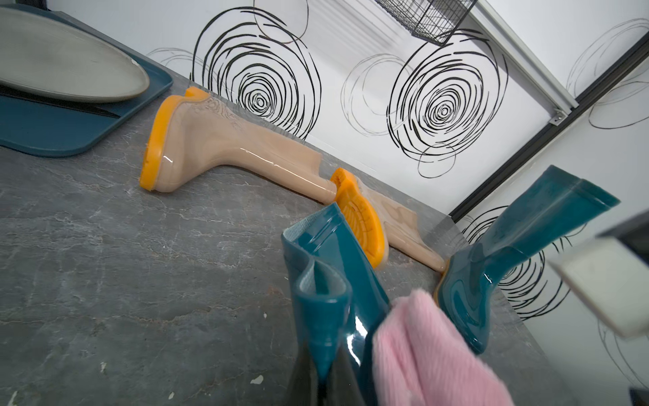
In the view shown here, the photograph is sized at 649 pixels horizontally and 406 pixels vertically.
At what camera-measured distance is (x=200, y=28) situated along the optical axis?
0.500 metres

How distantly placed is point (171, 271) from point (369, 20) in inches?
23.33

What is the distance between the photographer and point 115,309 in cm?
18.3

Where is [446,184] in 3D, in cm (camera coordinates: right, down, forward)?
(42.7, -6.5, 78.2)

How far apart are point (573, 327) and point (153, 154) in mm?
851

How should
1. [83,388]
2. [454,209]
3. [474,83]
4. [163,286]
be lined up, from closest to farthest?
[83,388] → [163,286] → [474,83] → [454,209]

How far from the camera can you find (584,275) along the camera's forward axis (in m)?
0.091

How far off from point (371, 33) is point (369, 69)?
0.070m

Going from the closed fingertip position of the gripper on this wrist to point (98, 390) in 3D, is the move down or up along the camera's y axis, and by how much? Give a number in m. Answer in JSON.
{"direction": "down", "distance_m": 0.065}

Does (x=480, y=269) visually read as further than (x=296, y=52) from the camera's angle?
No

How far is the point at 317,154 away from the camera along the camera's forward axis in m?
0.512

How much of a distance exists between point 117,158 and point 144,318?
0.643 feet

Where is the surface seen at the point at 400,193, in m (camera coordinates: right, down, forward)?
(0.246, -0.035, 0.718)

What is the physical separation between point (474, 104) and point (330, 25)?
43.7 centimetres

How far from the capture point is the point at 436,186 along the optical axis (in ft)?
2.565

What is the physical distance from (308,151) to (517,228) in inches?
16.10

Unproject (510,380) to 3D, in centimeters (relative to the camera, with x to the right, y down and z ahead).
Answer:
(31.4, 27.2, 37.7)

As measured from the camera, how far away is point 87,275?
0.618 ft

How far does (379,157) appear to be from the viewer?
0.707 meters

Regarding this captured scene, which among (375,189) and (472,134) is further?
(472,134)

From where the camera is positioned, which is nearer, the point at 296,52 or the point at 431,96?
the point at 296,52

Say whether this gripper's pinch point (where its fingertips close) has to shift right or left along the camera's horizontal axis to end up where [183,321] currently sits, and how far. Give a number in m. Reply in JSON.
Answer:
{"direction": "left", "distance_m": 0.123}

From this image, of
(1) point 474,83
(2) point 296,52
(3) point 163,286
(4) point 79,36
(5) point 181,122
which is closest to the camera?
(3) point 163,286

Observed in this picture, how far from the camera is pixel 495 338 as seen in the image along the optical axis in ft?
1.432

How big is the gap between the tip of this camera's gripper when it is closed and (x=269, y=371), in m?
0.154

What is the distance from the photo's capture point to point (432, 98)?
617mm

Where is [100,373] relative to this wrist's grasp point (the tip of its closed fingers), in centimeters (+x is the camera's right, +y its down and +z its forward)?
(-15.3, 5.8, 6.1)
